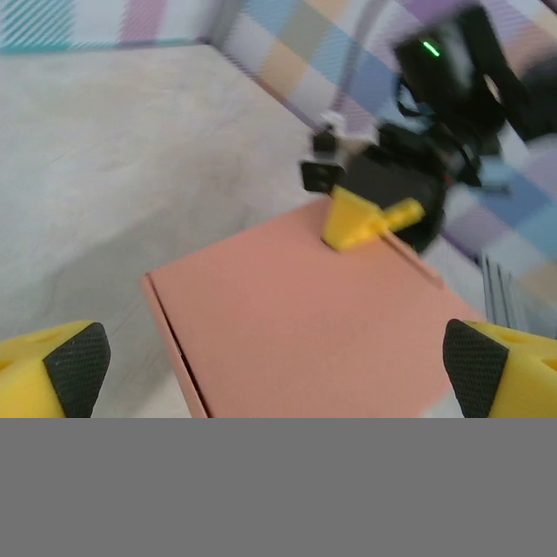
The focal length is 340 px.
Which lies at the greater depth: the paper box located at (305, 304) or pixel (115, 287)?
pixel (115, 287)
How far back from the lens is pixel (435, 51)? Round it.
around 25 cm
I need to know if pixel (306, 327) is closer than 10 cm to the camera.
no
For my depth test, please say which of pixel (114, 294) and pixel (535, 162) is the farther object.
pixel (535, 162)
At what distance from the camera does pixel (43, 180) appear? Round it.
around 31 cm
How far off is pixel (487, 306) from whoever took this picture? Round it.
around 57 cm
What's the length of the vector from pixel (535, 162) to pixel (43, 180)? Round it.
around 74 cm
